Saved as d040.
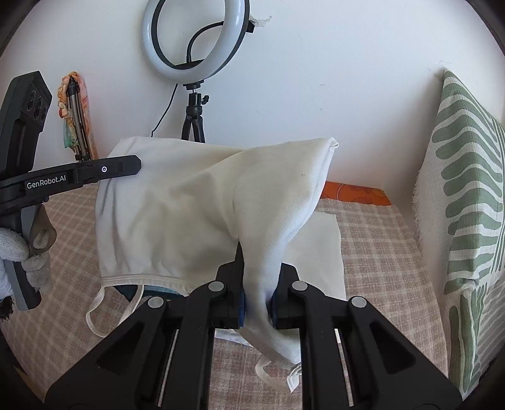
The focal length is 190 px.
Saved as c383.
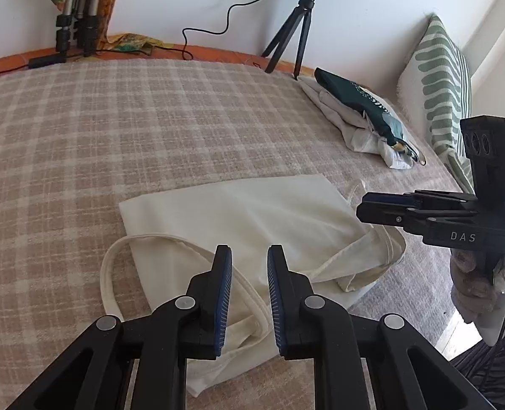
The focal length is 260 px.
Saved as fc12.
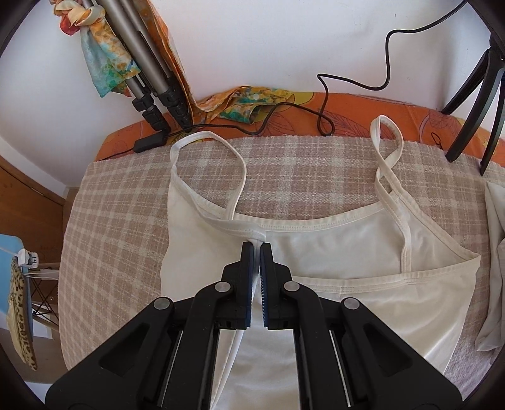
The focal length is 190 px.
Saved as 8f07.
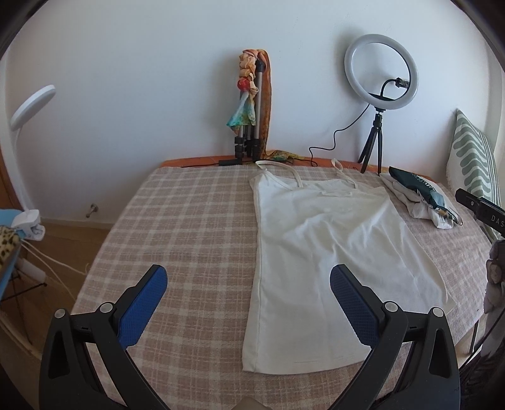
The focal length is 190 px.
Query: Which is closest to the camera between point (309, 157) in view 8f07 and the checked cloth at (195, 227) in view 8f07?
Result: checked cloth at (195, 227) in view 8f07
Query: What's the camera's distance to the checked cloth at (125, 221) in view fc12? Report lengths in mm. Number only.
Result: 215
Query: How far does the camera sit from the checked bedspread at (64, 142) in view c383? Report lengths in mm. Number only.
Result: 211
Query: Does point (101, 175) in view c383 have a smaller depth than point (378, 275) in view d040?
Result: Yes.
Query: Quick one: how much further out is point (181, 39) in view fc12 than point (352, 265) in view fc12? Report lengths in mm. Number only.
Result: 28
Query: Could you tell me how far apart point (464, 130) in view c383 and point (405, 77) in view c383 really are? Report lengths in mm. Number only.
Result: 731
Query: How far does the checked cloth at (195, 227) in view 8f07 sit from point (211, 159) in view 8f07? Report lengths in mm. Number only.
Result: 313
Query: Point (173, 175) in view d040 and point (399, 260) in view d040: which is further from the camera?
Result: point (399, 260) in view d040
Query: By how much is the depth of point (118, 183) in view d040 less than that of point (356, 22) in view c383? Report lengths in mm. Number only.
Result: 383
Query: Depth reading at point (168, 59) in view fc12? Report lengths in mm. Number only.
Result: 153
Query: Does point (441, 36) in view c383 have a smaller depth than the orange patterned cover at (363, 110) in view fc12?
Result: No.
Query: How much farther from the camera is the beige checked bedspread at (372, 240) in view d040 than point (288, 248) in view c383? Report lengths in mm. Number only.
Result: 97
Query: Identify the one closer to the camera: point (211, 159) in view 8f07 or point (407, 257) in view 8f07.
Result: point (407, 257) in view 8f07
